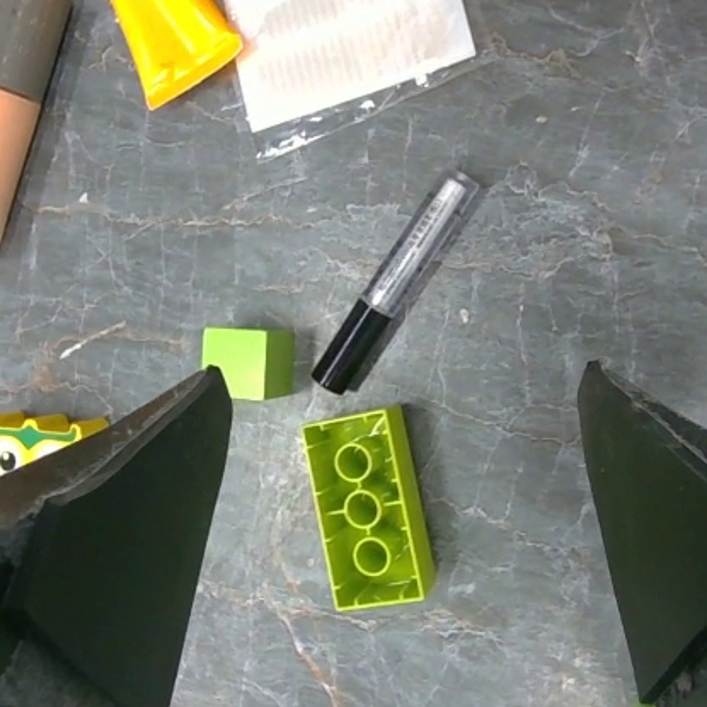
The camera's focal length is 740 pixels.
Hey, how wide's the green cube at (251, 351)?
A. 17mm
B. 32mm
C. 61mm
B
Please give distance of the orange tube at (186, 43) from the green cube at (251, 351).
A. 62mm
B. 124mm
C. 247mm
B
